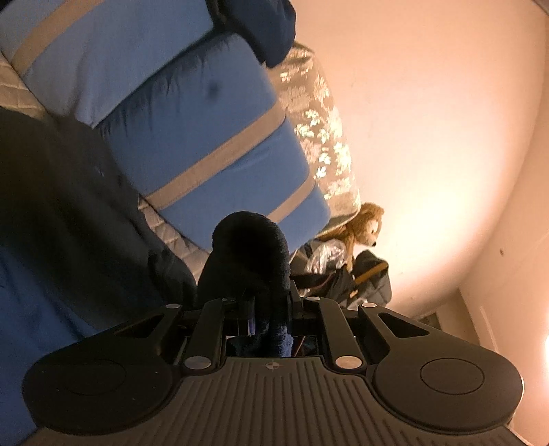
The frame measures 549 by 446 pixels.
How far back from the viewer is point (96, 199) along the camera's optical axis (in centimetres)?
27.5

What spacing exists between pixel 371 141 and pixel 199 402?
92.3cm

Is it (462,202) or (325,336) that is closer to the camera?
(325,336)

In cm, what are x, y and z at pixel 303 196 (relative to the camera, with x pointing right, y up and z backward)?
(6.7, 6.0, -58.2)

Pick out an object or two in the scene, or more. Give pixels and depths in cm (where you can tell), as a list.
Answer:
- brown plush toy (364, 226): 94.8 cm
- dark blue garment (250, 254)

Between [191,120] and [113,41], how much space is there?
0.620ft

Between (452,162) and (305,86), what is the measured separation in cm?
90.0

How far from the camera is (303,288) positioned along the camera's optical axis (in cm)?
69.7

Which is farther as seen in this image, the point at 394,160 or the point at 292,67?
the point at 394,160

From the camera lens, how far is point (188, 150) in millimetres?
399

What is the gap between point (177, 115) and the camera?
354 mm

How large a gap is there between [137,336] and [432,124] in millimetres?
1087

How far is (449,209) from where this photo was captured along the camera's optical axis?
1202 mm

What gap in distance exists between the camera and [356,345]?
6.4 cm

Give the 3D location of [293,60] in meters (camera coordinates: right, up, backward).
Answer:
(0.040, 0.345, -0.459)

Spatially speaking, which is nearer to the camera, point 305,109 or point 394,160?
point 305,109

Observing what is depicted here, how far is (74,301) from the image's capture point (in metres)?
0.193

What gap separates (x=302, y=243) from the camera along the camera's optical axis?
687 mm
